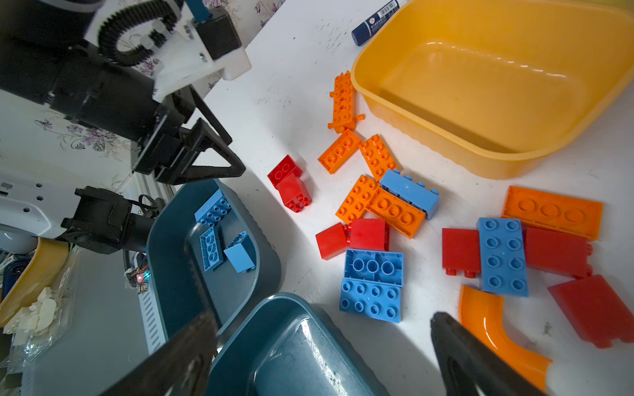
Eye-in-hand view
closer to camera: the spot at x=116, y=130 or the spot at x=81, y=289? spot at x=116, y=130
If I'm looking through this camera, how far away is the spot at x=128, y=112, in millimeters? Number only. 185
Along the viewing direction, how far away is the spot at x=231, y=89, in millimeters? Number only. 562
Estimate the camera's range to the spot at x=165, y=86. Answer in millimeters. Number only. 191
